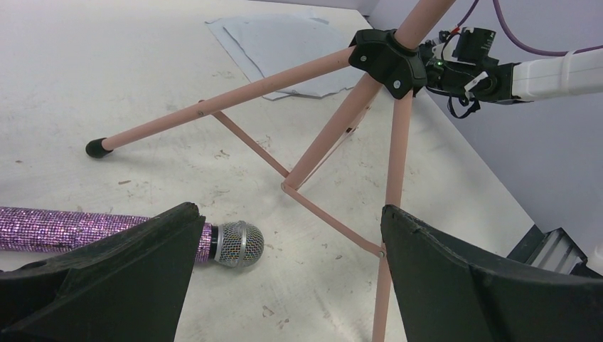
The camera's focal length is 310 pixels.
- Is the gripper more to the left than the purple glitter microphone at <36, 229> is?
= no
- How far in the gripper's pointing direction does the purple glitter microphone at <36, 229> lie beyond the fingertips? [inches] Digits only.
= 1.7
